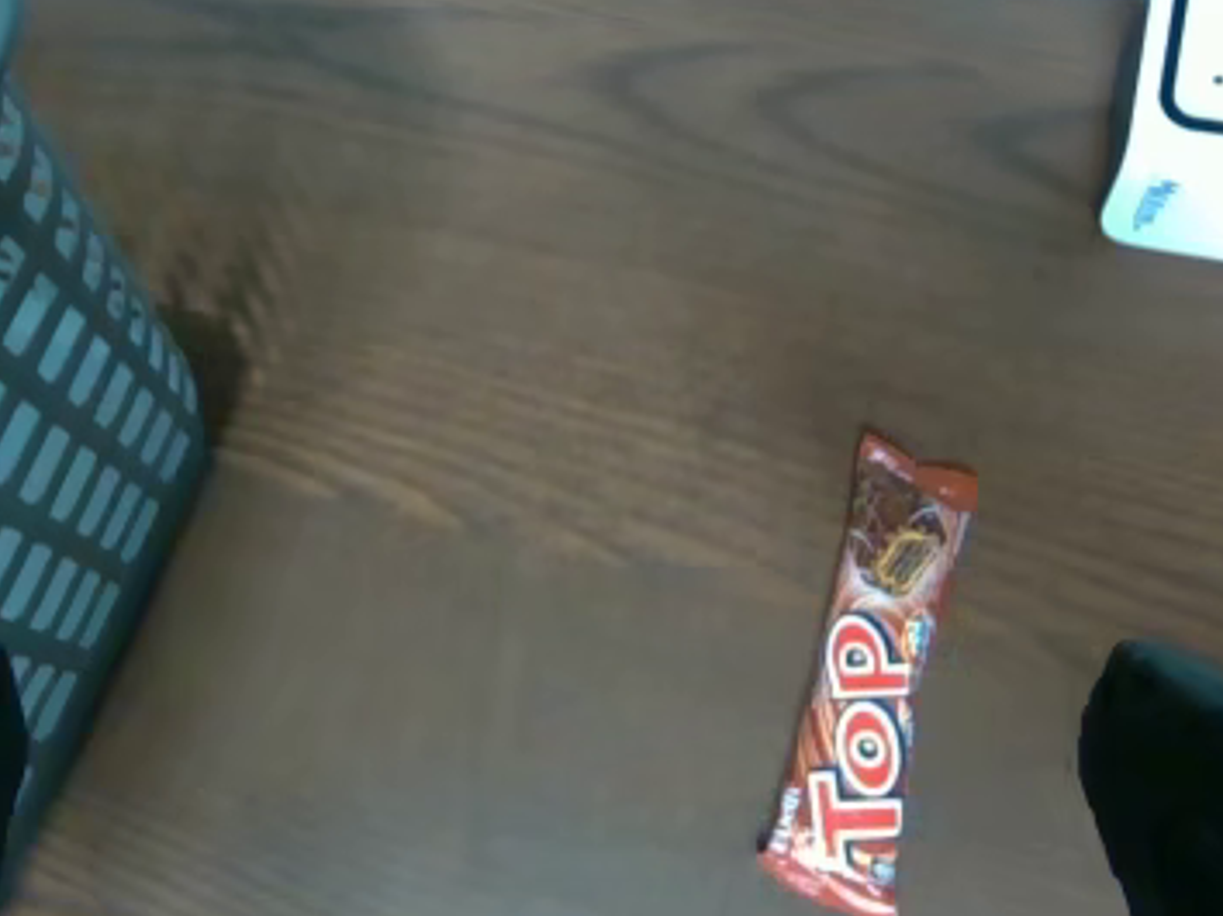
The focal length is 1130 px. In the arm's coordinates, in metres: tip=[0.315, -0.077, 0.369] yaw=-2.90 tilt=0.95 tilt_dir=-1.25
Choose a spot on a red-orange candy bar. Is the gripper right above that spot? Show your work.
Red-orange candy bar: at (837, 820)
Where the gripper would land: (633, 858)
Offset right in the picture ~ 0.076 m
Offset up in the picture ~ 0.012 m
Picture right, in the arm's axes = (cos(yaw), sin(yaw)) = (cos(-2.90), sin(-2.90)) = (-0.971, -0.239)
Picture up, in the arm's axes = (-sin(yaw), cos(yaw)) = (0.239, -0.971)
Move = offset right * picture right + offset up * picture up = 0.076 * (-0.971, -0.239) + 0.012 * (0.239, -0.971) = (-0.071, -0.030) m
Target = tip + move = (0.315, -0.077) + (-0.071, -0.030) = (0.244, -0.107) m
Distance to move = sqrt((-0.071)**2 + (-0.030)**2) = 0.077 m
Lined up (within 0.02 m)? 0.077 >= 0.02, so no
